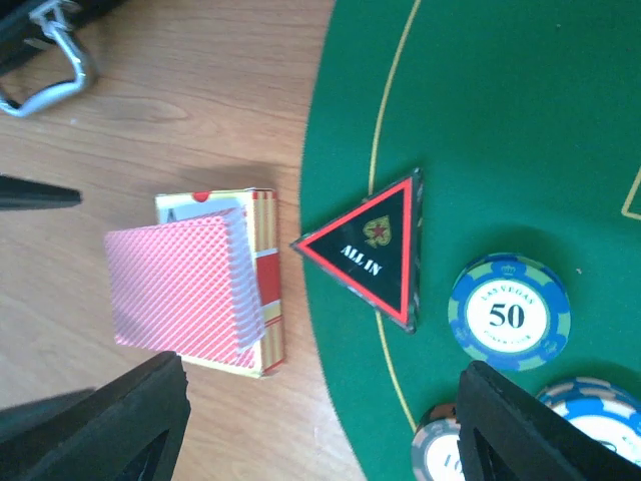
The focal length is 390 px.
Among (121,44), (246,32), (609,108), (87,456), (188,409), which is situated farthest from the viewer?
(121,44)

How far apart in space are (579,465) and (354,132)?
14.6 centimetres

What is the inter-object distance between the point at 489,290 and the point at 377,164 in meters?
0.070

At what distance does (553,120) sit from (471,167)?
32 millimetres

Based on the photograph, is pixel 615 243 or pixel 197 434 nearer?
pixel 615 243

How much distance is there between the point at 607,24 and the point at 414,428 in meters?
0.172

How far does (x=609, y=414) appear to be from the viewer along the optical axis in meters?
0.130

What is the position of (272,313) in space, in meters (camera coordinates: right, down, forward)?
(-0.024, 0.037, 0.197)

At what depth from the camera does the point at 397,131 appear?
0.166 m

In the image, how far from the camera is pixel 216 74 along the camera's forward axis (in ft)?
0.687

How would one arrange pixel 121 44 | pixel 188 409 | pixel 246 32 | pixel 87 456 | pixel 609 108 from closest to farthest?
pixel 87 456 < pixel 188 409 < pixel 609 108 < pixel 246 32 < pixel 121 44

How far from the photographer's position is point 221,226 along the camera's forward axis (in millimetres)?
175

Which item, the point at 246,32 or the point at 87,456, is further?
the point at 246,32

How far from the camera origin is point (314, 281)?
7.57 inches

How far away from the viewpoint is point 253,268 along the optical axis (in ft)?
0.610

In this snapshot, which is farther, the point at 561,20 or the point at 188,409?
the point at 561,20

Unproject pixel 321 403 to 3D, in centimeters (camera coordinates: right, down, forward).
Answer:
(0.0, 8.4, 20.0)

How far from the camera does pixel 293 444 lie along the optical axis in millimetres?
211

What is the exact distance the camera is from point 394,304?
16.4 centimetres

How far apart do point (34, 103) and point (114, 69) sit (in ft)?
0.242

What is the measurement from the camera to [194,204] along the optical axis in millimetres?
198

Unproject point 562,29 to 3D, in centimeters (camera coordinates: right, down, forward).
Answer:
(8.5, -7.4, 13.6)

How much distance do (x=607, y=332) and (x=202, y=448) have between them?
22.7 cm
